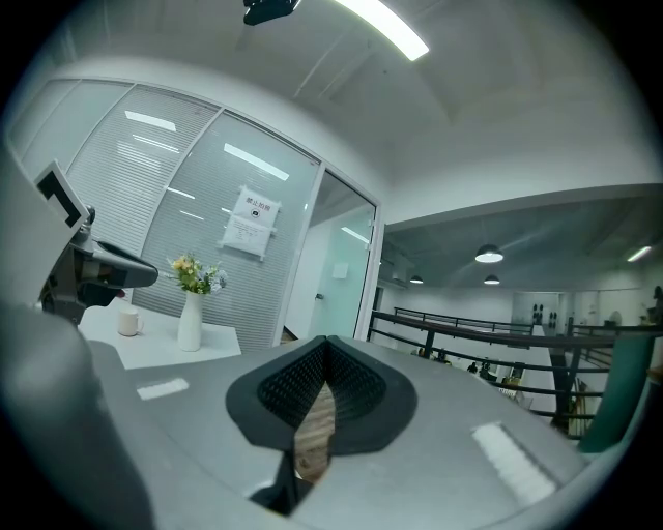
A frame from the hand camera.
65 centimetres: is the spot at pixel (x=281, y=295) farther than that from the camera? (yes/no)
yes
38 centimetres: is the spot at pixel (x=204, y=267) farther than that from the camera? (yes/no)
yes
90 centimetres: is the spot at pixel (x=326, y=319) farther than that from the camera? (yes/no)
yes
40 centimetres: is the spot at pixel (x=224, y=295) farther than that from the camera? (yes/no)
yes
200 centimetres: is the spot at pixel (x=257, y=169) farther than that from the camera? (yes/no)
no
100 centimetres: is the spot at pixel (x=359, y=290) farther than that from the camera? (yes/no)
yes
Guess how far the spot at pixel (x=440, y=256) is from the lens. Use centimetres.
406.4 centimetres
